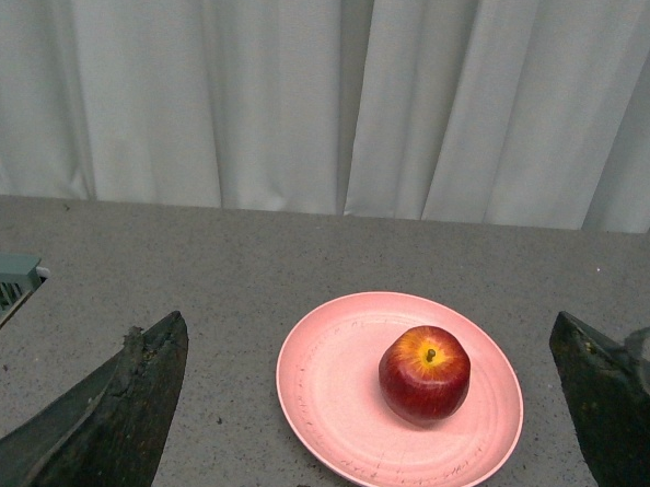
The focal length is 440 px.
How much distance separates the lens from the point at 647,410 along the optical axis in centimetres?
7.2

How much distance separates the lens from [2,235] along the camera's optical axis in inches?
24.22

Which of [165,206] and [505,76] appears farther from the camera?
[165,206]

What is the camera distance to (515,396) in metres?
0.40

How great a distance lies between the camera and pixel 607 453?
0.08 meters

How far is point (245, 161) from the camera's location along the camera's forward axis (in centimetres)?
66.9

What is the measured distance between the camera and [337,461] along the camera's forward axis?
35.3 cm

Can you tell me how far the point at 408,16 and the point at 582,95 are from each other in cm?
26.8

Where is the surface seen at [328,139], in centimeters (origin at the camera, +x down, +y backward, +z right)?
(-15.1, -63.6, 0.6)

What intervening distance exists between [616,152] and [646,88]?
0.10 metres

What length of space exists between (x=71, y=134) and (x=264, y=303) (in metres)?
0.43

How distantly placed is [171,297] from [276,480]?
0.855 feet

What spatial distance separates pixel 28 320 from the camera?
48.3 centimetres

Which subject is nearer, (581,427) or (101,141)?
(581,427)

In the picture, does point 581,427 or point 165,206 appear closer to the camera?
point 581,427

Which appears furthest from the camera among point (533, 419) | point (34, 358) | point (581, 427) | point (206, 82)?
point (206, 82)

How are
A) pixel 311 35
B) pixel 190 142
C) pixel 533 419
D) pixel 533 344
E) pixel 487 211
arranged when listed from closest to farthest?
pixel 533 419, pixel 533 344, pixel 311 35, pixel 190 142, pixel 487 211

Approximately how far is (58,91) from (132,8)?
18.0cm

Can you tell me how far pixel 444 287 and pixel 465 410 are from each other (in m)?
0.20

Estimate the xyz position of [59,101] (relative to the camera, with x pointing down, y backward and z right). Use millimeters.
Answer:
(-208, -635, -389)

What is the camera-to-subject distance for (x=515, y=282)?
588mm

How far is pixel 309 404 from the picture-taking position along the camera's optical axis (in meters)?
0.40

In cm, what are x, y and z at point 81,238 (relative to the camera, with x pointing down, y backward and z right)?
(-0.8, -61.7, -34.6)
